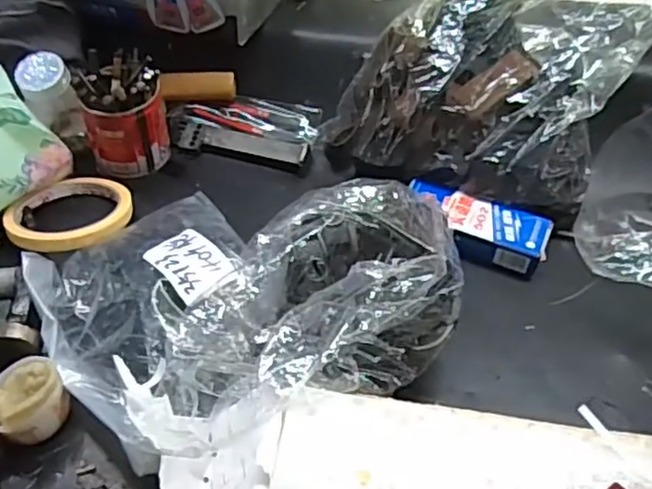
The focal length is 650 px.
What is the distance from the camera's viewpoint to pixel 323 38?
56.0 cm

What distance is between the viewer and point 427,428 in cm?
34.6

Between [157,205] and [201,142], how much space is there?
0.243ft

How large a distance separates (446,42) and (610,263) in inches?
7.61

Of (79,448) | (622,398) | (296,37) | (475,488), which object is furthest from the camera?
(296,37)

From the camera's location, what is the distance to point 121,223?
474 mm

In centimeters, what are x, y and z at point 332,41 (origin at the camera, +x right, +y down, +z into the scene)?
(0.5, -17.5, 55.7)

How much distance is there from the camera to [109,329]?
1.305 ft

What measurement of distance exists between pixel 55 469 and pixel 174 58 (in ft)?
1.16

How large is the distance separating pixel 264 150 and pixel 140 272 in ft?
0.59

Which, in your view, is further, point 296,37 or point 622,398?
point 296,37

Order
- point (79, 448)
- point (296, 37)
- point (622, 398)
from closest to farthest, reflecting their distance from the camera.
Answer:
point (79, 448) → point (622, 398) → point (296, 37)

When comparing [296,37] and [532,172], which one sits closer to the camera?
[532,172]

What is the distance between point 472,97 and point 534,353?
0.18 m

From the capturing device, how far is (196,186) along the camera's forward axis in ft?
1.73

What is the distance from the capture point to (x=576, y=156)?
1.626 feet

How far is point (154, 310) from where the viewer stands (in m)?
0.39

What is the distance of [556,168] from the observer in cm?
48.6

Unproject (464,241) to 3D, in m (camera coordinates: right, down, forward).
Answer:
(0.098, -0.003, 0.479)

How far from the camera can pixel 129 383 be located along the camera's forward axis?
33.7 centimetres

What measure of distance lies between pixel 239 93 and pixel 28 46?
176 millimetres

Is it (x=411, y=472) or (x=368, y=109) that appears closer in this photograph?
(x=411, y=472)

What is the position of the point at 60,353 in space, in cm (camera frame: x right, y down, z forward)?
(-16.4, 6.7, 39.1)
